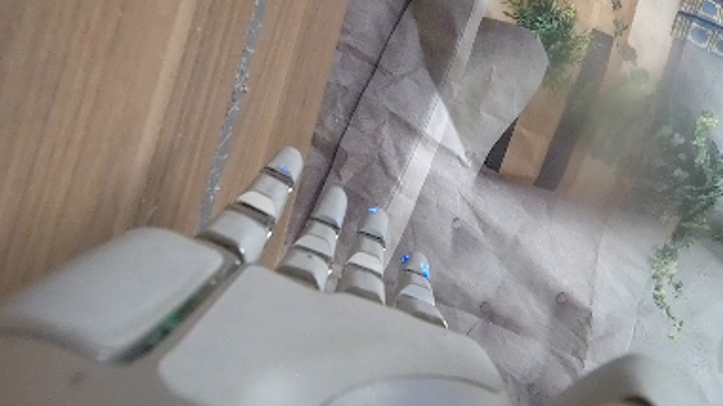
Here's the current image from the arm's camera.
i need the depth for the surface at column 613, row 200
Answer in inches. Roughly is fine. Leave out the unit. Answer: 21
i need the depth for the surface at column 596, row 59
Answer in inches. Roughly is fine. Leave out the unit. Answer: 19
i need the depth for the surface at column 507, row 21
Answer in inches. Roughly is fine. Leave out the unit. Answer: 20
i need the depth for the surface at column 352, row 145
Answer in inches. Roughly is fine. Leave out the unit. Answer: 21
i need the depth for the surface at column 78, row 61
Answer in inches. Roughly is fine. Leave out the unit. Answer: 6
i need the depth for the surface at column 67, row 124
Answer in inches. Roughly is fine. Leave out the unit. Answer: 6
